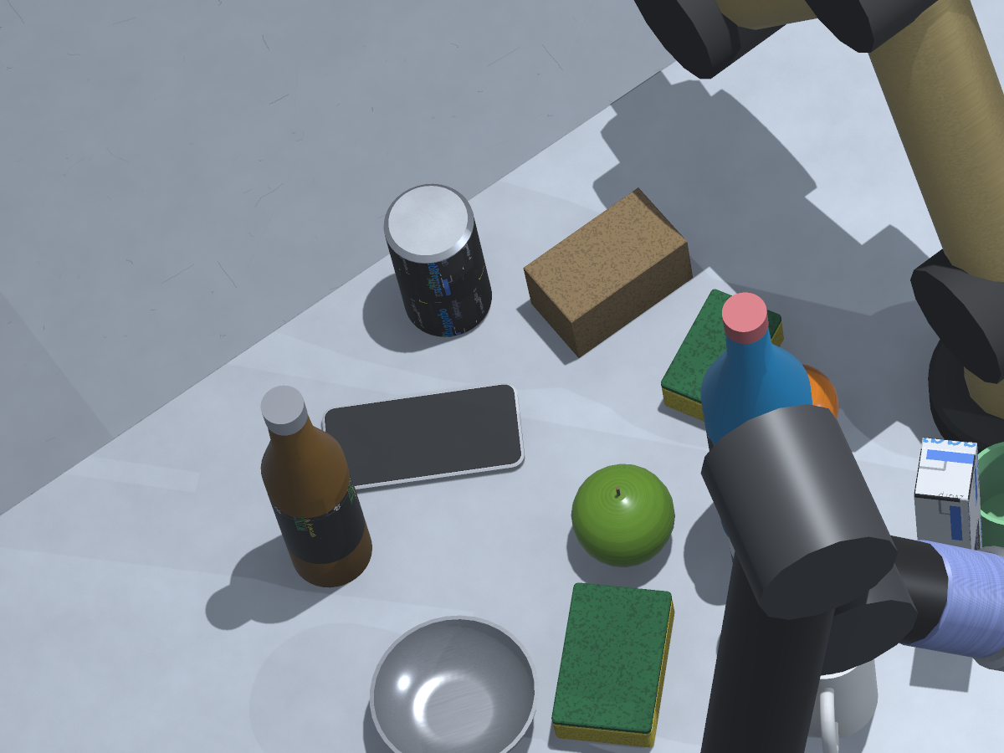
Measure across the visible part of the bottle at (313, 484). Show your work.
Actual size ≈ 5.9 cm
Edge pixels: (270, 499), (349, 472)
Size in the image = sqrt((349 - 270)^2 + (499 - 472)^2) = 83 px
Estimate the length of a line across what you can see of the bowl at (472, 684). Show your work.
Actual size ≈ 11.9 cm
Edge pixels: (371, 684), (538, 684)
Size in the image = 538 - 371 = 167 px
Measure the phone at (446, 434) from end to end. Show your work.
Actual size ≈ 13.2 cm
Edge pixels: (343, 450), (521, 424)
Size in the image = sqrt((521 - 343)^2 + (450 - 424)^2) = 180 px
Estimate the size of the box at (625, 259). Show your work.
Actual size ≈ 11.7 cm
Edge pixels: (544, 317), (672, 227)
Size in the image = sqrt((672 - 544)^2 + (317 - 227)^2) = 156 px
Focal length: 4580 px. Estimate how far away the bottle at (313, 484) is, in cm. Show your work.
Distance from the camera = focal length * actual size / size in the image = 4580 * 5.9 / 83 = 325.6 cm
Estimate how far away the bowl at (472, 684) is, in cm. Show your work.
Distance from the camera = focal length * actual size / size in the image = 4580 * 11.9 / 167 = 326.4 cm
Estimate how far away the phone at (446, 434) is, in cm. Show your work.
Distance from the camera = focal length * actual size / size in the image = 4580 * 13.2 / 180 = 335.9 cm
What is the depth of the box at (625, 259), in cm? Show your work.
Distance from the camera = focal length * actual size / size in the image = 4580 * 11.7 / 156 = 343.5 cm
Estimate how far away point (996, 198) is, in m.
3.081
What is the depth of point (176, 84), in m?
4.531
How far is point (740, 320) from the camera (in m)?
3.045
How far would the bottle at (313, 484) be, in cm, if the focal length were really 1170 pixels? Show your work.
Distance from the camera = focal length * actual size / size in the image = 1170 * 5.9 / 83 = 83.2 cm
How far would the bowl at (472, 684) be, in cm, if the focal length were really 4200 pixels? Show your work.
Distance from the camera = focal length * actual size / size in the image = 4200 * 11.9 / 167 = 299.3 cm
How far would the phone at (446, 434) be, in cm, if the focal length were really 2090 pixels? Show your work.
Distance from the camera = focal length * actual size / size in the image = 2090 * 13.2 / 180 = 153.3 cm
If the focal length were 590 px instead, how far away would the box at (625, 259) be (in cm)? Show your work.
Distance from the camera = focal length * actual size / size in the image = 590 * 11.7 / 156 = 44.2 cm
